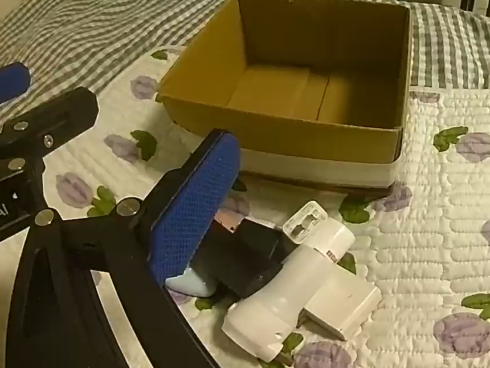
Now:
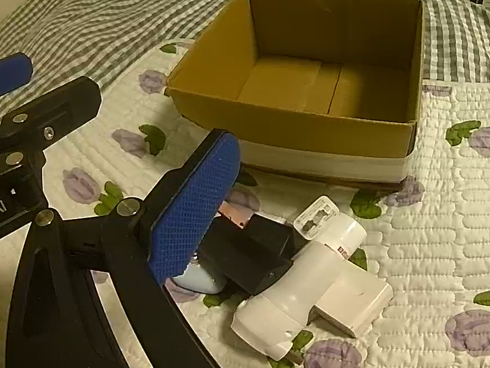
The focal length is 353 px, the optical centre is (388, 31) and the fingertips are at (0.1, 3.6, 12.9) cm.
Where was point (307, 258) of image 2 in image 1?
[296, 262]
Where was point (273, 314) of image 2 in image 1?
[264, 317]
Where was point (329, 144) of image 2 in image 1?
[317, 149]
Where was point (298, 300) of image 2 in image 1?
[288, 303]
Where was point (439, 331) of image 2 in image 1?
[427, 333]
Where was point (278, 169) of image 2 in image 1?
[268, 175]
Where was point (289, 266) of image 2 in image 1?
[278, 269]
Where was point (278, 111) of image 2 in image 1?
[267, 117]
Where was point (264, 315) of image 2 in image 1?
[254, 318]
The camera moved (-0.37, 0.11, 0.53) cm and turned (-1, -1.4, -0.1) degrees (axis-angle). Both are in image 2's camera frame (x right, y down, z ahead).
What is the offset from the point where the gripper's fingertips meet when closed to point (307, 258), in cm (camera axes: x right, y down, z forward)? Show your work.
Same point in image 1: (296, 262)
Lens distortion: too large to triangulate
Depth ≈ 22.6 cm
Right of the camera ≈ -6.2 cm
Down from the camera ≈ 17.5 cm
Offset = (right, down, depth) − fingertips = (-6.2, 17.5, 22.6) − (0.1, 3.6, 12.9) = (-6.3, 13.9, 9.7) cm
Is that point where the fingertips would close? no
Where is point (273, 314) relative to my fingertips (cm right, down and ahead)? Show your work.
Same point in image 1: (264, 317)
Lens distortion: too large to triangulate
Depth ≈ 16.7 cm
Right of the camera ≈ -7.6 cm
Down from the camera ≈ 18.7 cm
Offset = (right, down, depth) − fingertips = (-7.6, 18.7, 16.7) − (0.1, 3.6, 12.9) = (-7.7, 15.1, 3.8) cm
Is that point where the fingertips would close? no
